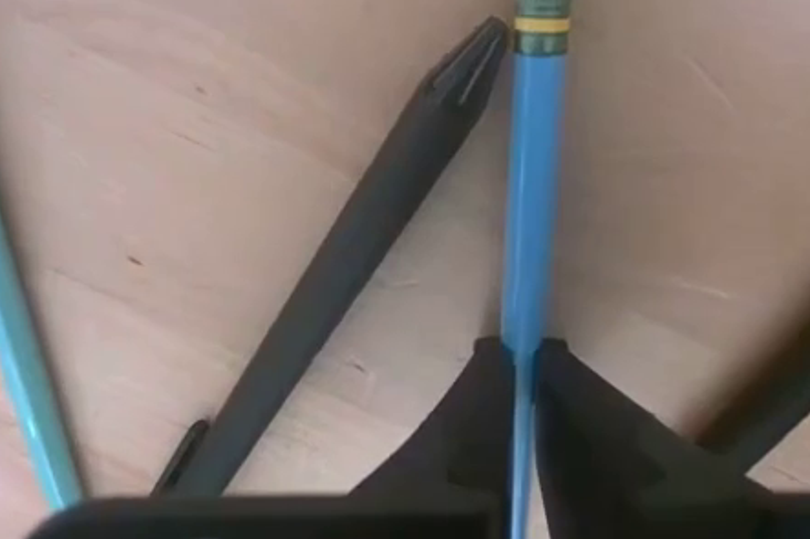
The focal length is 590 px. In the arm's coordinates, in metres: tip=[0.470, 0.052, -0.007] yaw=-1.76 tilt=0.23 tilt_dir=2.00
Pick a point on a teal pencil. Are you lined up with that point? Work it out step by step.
Teal pencil: at (534, 159)
Going straight down, the gripper lands at: (532, 364)
Offset right in the image ~ -0.001 m
Offset up in the image ~ 0.041 m
Image right, in the arm's axes = (cos(yaw), sin(yaw)) = (cos(-1.76), sin(-1.76)) = (-0.188, -0.982)
Image up, in the arm's axes = (-sin(yaw), cos(yaw)) = (0.982, -0.188)
Move = offset right * image right + offset up * image up = -0.001 * (-0.188, -0.982) + 0.041 * (0.982, -0.188) = (0.040, -0.007) m
New position = tip + move = (0.470, 0.052) + (0.040, -0.007) = (0.510, 0.045) m
Length of the move = sqrt(0.040**2 + (-0.007)**2) = 0.041 m
Lined up (within 0.02 m)? 0.041 >= 0.02, so no
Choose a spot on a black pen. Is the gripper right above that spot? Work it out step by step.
Black pen: at (342, 264)
Going straight down, the gripper lands at: (532, 364)
Offset right in the image ~ -0.031 m
Offset up in the image ~ 0.020 m
Image right, in the arm's axes = (cos(yaw), sin(yaw)) = (cos(-1.76), sin(-1.76)) = (-0.188, -0.982)
Image up, in the arm's axes = (-sin(yaw), cos(yaw)) = (0.982, -0.188)
Move = offset right * image right + offset up * image up = -0.031 * (-0.188, -0.982) + 0.020 * (0.982, -0.188) = (0.025, 0.027) m
New position = tip + move = (0.470, 0.052) + (0.025, 0.027) = (0.495, 0.079) m
Length of the move = sqrt(0.025**2 + 0.027**2) = 0.037 m
Lined up (within 0.02 m)? 0.037 >= 0.02, so no
